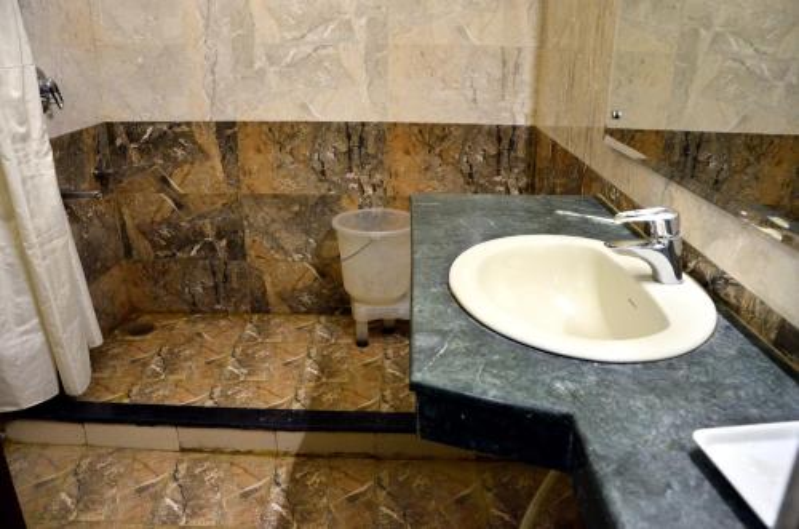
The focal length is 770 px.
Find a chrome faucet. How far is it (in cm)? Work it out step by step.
Pixel: (655, 243)
Opposite edges: (633, 210), (681, 282)
Size in the image = sqrt((681 - 633)^2 + (282 - 210)^2) = 87 px
Actual size ≈ 16.6 cm
Distance from the camera = focal length * actual size / size in the image = 770 * 16.6 / 87 = 146.9 cm
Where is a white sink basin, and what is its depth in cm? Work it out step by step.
Pixel: (580, 299)
Opposite edges: (449, 270), (711, 328)
Size in the image = sqrt((711 - 449)^2 + (328 - 270)^2) = 268 px
Actual size ≈ 55.1 cm
Distance from the camera = focal length * actual size / size in the image = 770 * 55.1 / 268 = 158.3 cm
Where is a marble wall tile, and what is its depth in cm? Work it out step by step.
Pixel: (312, 159)
Opposite edges: (238, 155), (382, 159)
Size in the image = sqrt((382 - 238)^2 + (159 - 155)^2) = 144 px
Actual size ≈ 50.9 cm
Distance from the camera = focal length * actual size / size in the image = 770 * 50.9 / 144 = 272.2 cm
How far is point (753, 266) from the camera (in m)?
1.375
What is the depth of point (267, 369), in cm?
253.6
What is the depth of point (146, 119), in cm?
266.8
